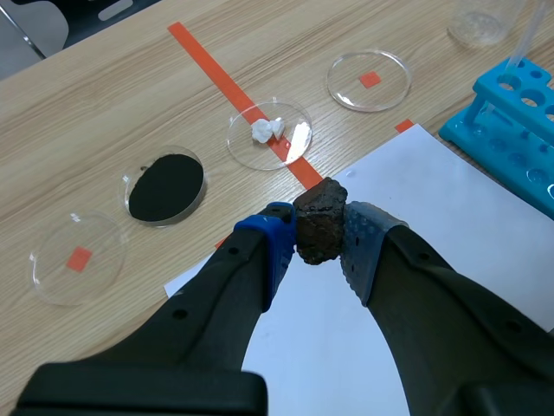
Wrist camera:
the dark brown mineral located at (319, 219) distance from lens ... 137 millimetres
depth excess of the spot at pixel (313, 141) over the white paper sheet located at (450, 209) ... 50 millimetres
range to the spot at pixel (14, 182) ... 372 millimetres
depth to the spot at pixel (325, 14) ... 440 millimetres
